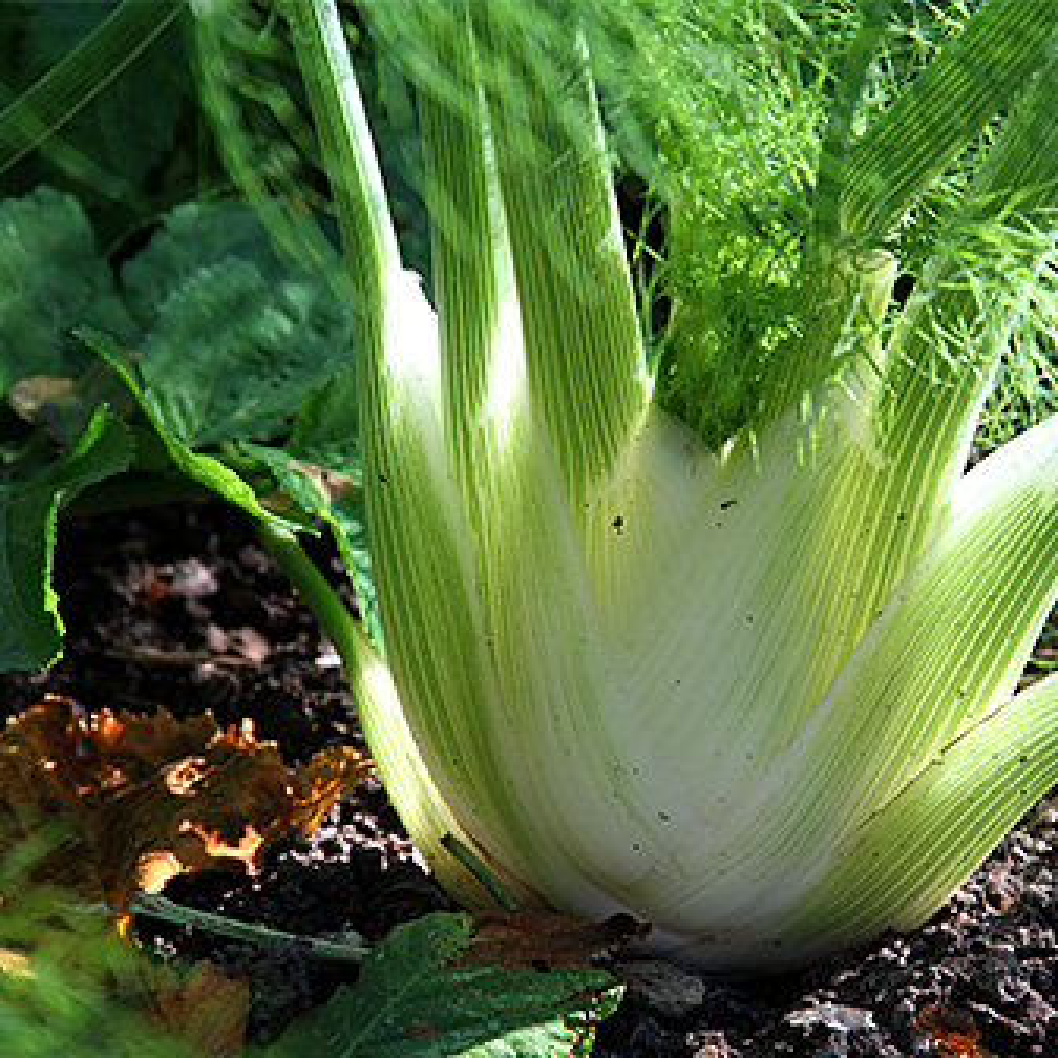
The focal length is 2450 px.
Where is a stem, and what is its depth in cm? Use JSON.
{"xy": [382, 719], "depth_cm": 38.7}
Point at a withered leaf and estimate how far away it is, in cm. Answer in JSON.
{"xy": [146, 795], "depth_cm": 39.8}
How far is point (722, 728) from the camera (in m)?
0.367
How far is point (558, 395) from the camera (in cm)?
36.0
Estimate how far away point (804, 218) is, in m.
0.345
